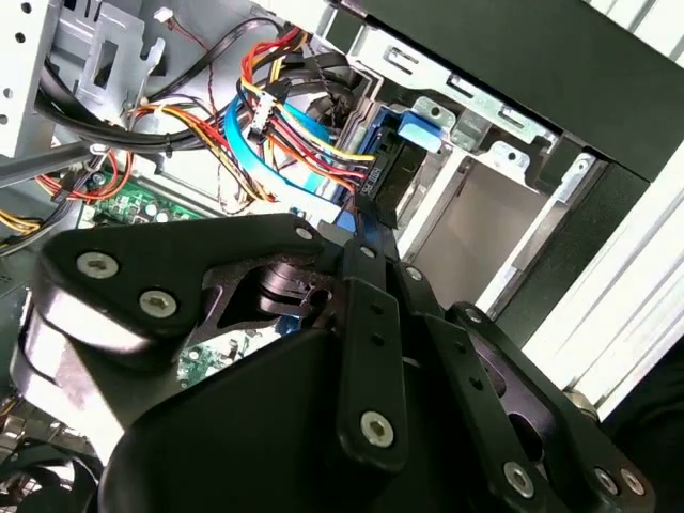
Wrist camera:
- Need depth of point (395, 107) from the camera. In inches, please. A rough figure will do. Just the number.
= 6
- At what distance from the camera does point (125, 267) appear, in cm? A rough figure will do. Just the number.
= 7
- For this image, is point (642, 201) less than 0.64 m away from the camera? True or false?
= true
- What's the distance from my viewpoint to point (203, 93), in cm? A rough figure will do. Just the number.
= 30
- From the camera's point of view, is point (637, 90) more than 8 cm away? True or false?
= true
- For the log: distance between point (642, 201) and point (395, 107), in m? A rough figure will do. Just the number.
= 0.29
